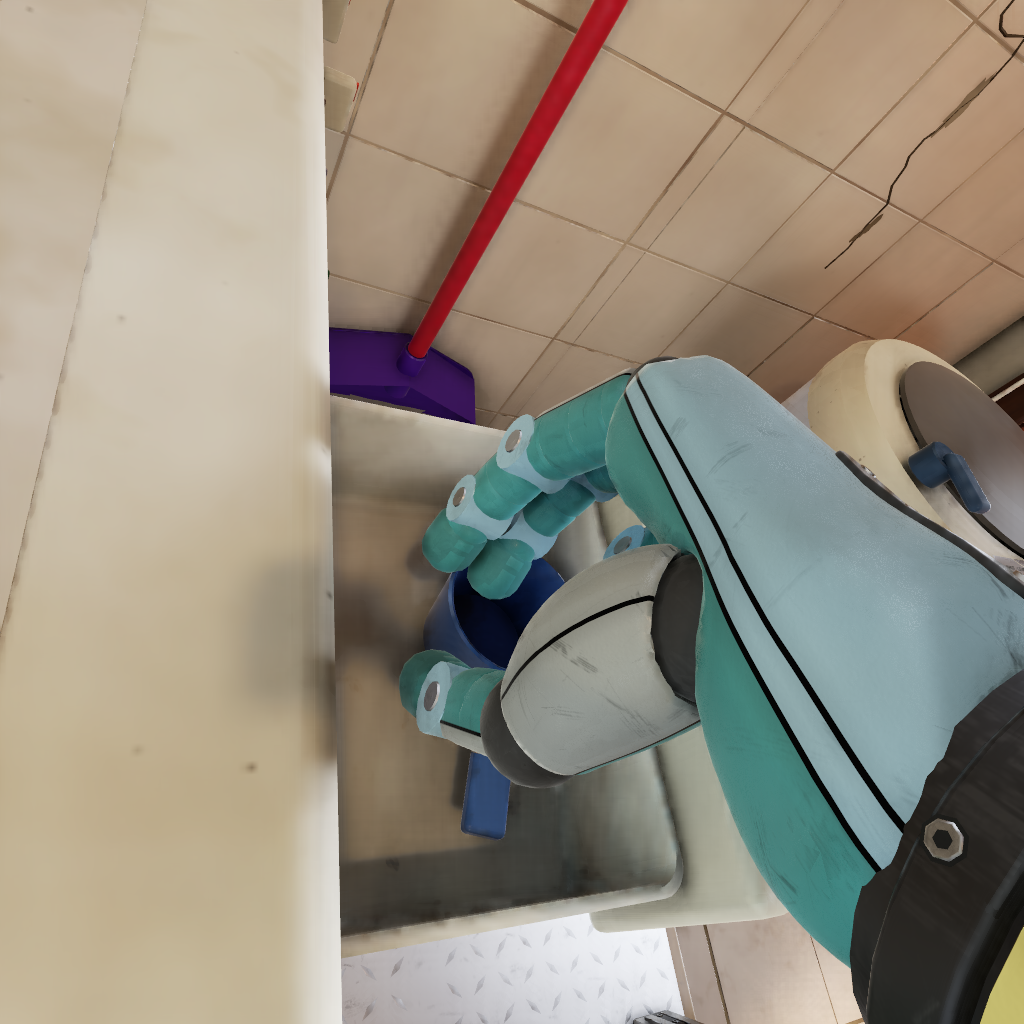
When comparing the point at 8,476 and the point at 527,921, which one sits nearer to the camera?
the point at 8,476

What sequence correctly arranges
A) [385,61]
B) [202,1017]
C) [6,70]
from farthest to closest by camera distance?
1. [385,61]
2. [6,70]
3. [202,1017]

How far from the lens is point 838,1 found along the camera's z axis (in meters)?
0.554

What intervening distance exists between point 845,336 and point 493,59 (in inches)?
23.57

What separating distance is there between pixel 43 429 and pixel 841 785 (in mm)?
134

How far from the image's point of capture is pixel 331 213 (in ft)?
2.139

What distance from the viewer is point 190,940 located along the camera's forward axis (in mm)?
97

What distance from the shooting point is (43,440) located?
0.396ft

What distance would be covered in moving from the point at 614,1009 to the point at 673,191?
844 mm

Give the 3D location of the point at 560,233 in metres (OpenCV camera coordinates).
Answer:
(0.050, -0.286, 0.709)

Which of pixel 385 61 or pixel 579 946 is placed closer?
pixel 385 61

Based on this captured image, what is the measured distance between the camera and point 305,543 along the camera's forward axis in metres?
0.137

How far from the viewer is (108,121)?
0.545ft

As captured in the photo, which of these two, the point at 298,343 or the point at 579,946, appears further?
the point at 579,946

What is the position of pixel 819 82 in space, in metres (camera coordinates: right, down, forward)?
(0.272, -0.380, 0.610)

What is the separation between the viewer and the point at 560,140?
62.2 centimetres

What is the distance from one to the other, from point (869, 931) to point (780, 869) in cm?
1.2

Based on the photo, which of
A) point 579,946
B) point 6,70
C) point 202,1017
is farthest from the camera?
point 579,946

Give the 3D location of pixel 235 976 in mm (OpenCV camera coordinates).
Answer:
(-39, 65, 97)

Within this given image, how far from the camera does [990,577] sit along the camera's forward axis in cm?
7.8

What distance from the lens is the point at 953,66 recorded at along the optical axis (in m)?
0.615

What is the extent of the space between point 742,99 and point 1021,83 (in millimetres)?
269

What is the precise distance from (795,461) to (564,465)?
2.77 inches
